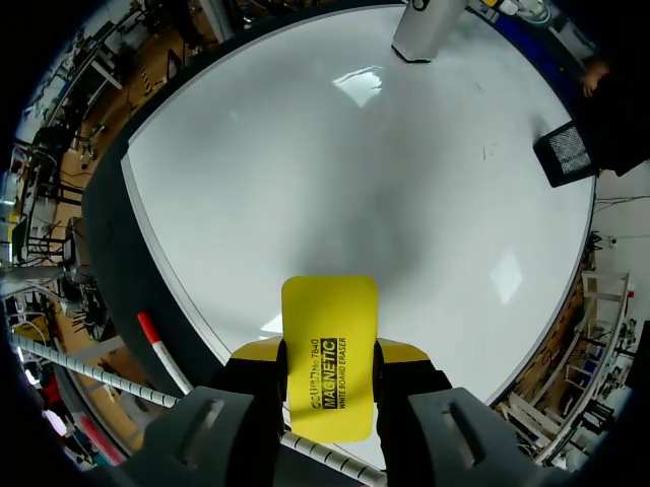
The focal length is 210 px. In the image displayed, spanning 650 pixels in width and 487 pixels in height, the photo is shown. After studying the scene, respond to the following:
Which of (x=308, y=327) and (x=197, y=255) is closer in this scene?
(x=308, y=327)

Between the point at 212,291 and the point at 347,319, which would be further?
the point at 212,291

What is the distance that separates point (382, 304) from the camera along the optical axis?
0.170 meters

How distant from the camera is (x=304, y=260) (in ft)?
0.554

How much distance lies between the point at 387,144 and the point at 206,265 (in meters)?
0.195

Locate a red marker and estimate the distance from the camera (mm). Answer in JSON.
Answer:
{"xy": [164, 350], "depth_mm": 160}

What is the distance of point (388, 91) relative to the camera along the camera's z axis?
175 millimetres

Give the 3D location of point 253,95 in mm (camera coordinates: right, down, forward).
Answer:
(-81, -160, 172)

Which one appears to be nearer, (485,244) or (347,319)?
(347,319)

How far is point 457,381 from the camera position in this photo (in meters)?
0.169

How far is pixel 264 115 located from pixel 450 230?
207mm

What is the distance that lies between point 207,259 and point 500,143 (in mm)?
346

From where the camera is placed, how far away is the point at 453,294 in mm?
171

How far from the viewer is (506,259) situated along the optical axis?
17.3 centimetres

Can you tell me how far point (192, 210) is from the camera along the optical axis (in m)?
0.168

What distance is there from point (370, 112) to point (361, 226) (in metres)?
0.115

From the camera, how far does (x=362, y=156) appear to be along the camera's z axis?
6.80 inches

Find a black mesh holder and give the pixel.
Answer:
(569, 152)

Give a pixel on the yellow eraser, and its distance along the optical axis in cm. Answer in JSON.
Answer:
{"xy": [327, 316], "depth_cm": 9.6}

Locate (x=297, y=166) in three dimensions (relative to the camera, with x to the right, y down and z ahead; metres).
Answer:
(-0.028, -0.069, 0.171)
